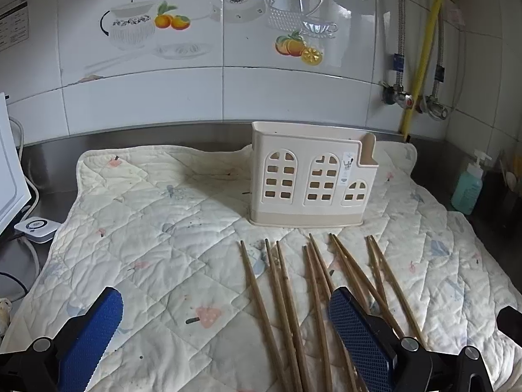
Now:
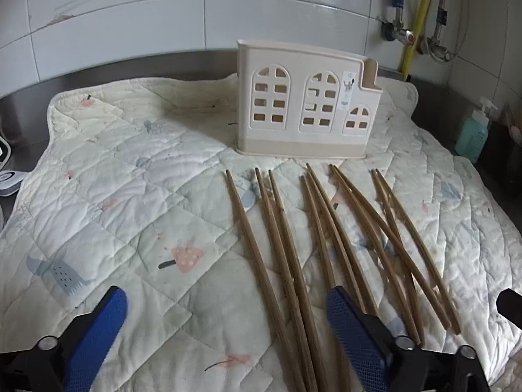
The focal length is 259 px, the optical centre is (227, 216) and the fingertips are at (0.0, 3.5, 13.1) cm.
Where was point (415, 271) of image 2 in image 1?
[395, 327]
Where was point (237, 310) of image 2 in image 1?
[247, 358]
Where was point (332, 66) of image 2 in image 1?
[333, 148]
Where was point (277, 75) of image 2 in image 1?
[286, 159]
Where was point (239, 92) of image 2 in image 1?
[253, 170]
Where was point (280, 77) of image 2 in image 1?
[289, 160]
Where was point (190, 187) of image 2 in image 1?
[210, 255]
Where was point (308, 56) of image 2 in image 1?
[313, 141]
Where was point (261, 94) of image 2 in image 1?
[272, 175]
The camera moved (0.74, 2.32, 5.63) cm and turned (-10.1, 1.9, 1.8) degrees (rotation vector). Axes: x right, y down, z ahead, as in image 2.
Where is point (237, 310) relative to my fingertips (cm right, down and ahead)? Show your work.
Match in image 1: (247, 358)
Lens distortion: too large to triangulate
Depth ≈ 17.9 cm
Right of the camera ≈ 0.8 cm
Down from the camera ≈ 6.8 cm
Offset = (right, down, depth) - fingertips = (0.8, 6.8, 17.9) - (0.0, 3.5, 13.1) = (0.8, 3.3, 4.8) cm
Between the fingers? no
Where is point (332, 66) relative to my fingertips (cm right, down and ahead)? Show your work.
Match in image 1: (333, 148)
Lens distortion: too large to triangulate
Depth ≈ 24.0 cm
Right of the camera ≈ 11.9 cm
Down from the camera ≈ -17.1 cm
Offset = (right, down, depth) - fingertips = (11.9, -17.1, 24.0) - (0.0, 3.5, 13.1) = (11.9, -20.6, 10.9) cm
Between the fingers? no
